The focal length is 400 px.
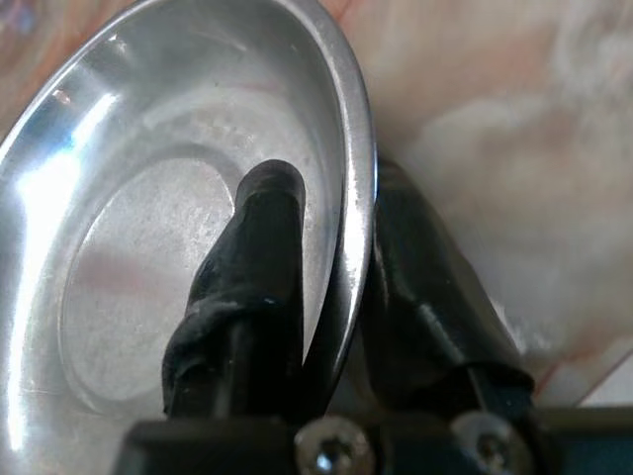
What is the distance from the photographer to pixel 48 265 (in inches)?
6.99

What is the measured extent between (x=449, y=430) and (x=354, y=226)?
0.03m

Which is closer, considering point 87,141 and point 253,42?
point 253,42

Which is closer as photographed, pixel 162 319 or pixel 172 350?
pixel 172 350

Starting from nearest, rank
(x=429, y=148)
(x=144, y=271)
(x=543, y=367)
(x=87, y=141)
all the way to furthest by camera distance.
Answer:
(x=543, y=367)
(x=429, y=148)
(x=144, y=271)
(x=87, y=141)

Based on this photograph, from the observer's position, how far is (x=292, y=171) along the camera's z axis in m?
0.09

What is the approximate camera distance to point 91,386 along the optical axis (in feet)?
0.47

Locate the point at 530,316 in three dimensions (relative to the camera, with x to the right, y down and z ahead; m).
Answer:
(0.049, 0.019, 0.091)

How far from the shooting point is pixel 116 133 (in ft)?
0.58

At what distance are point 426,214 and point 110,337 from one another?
0.420ft

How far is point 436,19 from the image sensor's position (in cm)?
13.0

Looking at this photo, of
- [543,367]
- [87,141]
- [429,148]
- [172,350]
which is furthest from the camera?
[87,141]

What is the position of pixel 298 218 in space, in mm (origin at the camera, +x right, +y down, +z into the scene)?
(-3, -3, 75)

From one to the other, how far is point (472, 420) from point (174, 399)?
0.05m

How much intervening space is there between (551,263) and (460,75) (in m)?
0.06

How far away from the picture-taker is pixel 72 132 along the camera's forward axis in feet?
0.59

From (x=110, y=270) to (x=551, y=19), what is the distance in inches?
6.68

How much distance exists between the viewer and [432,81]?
12.7 cm

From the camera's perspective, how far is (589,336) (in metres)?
0.09

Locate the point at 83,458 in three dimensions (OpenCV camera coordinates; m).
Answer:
(-0.075, 0.073, 0.129)

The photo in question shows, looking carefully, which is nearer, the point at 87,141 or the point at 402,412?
the point at 402,412

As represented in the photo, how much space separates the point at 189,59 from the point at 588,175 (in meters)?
0.14

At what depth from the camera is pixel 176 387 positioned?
6.4 centimetres
